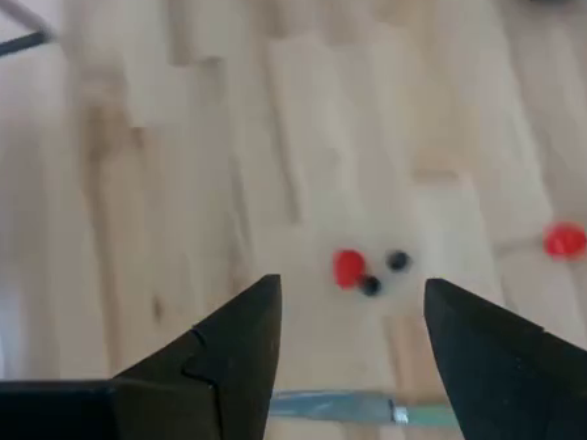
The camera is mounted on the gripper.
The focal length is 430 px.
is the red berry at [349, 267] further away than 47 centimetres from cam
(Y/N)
N
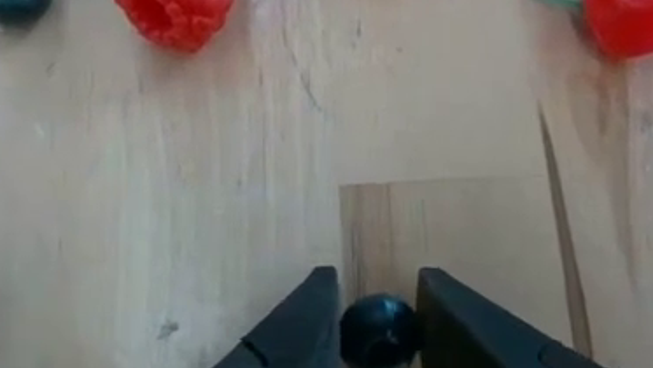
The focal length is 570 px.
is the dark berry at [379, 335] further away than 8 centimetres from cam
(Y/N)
Y
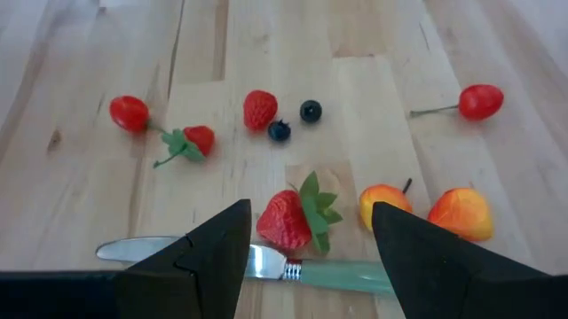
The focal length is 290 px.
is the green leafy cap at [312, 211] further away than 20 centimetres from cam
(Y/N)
N
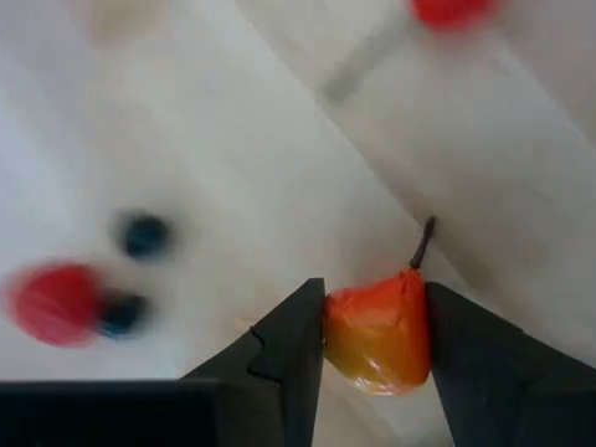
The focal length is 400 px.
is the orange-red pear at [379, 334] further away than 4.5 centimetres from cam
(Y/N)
Y
